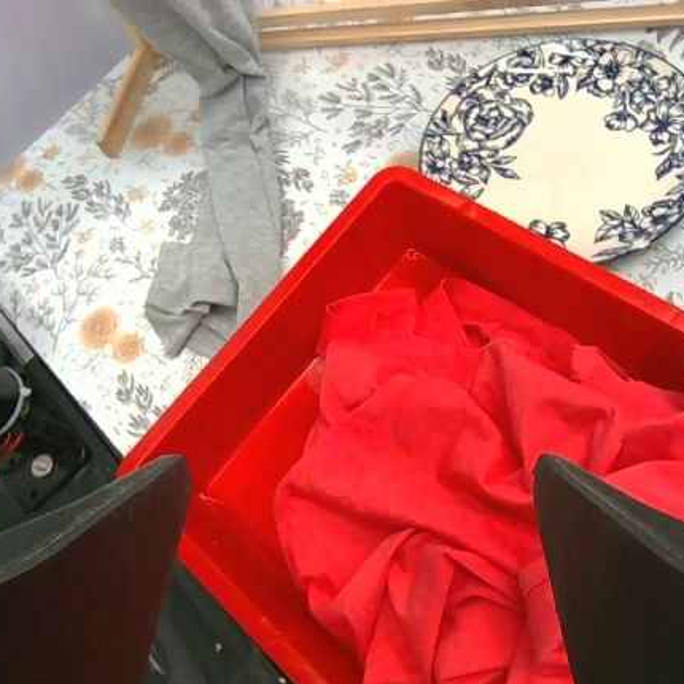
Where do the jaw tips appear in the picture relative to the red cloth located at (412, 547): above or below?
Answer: Above
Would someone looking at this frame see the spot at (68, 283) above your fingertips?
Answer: Yes
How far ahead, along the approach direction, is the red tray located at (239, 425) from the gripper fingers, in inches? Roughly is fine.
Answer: 8 inches
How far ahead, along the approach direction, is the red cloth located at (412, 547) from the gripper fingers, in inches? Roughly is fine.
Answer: 3 inches
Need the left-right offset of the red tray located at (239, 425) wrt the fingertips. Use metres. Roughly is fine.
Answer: 0.09 metres left
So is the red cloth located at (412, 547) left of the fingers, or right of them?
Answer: Right
